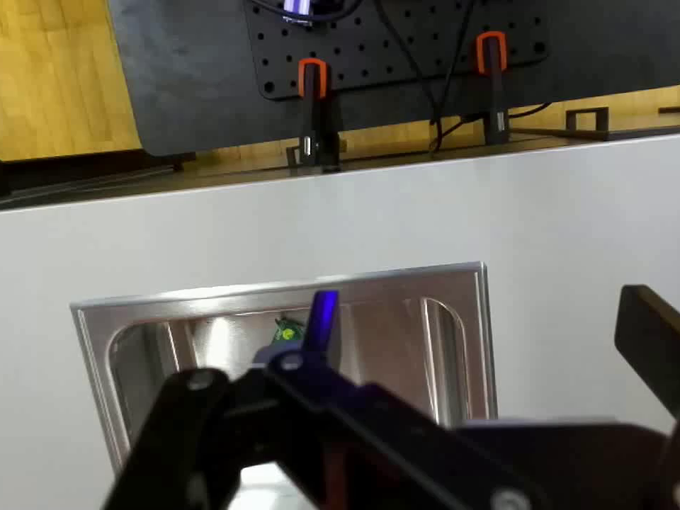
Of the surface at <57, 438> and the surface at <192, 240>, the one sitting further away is the surface at <57, 438>.
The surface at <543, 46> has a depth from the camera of 557 millimetres.
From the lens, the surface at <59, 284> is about 631 millimetres away.
